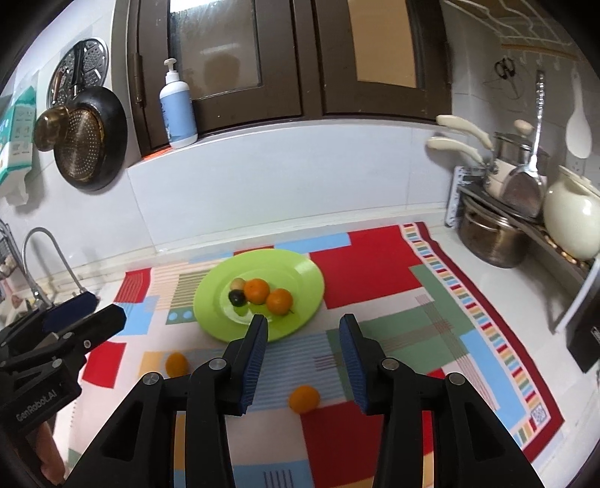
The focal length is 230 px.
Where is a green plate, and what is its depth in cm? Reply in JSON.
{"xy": [288, 270], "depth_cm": 41.5}
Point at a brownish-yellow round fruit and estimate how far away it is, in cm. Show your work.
Location: (280, 300)
Edges: (270, 292), (289, 311)
Size in pixels = √((289 - 270)² + (311 - 292)²) = 27 px
Physical size ≈ 3.7 cm
Depth = focal length × physical size / size in pixels = 230 × 3.7 / 27 = 31.5 cm
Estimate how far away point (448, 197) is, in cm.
49.8
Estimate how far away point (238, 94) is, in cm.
36.2
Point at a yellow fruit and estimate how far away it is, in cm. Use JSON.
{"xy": [305, 399], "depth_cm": 21.2}
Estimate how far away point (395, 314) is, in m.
0.33
